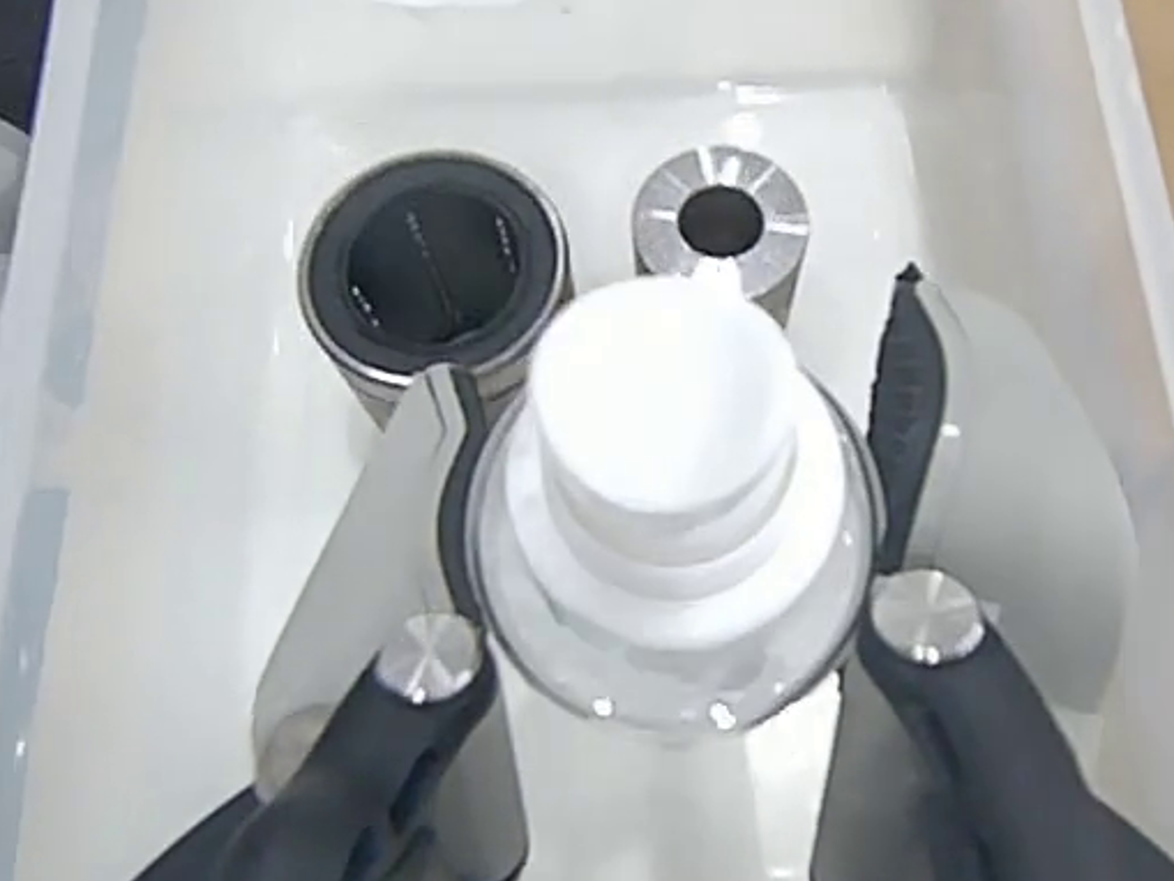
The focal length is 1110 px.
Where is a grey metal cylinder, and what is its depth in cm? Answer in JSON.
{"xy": [709, 213], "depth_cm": 24.1}
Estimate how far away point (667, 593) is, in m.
0.095
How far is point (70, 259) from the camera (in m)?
0.184
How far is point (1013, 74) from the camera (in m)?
0.241
